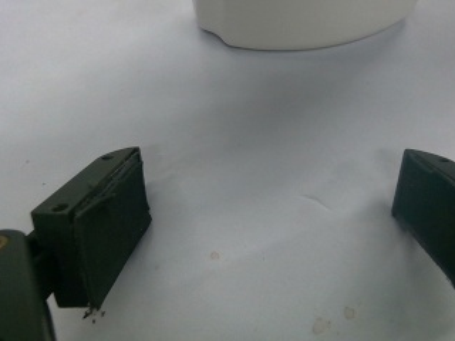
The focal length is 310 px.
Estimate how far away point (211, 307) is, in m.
0.091
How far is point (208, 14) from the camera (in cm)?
13.1
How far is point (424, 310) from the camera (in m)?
0.091
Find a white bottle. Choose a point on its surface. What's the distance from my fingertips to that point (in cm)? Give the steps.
Where the fingertips would meet: pixel (279, 176), depth ≈ 11.2 cm
White bottle: pixel (255, 24), depth ≈ 12.9 cm
Forward = object depth - fingertip depth = 12.9 - 11.2 = 1.7 cm
Right of the fingertips ≈ -0.8 cm
Down from the fingertips ≈ -6.3 cm
Straight-line distance = sqrt(forward^2 + right^2 + down^2) = sqrt(1.7^2 + (-0.8)^2 + (-6.3)^2) = 6.6 cm
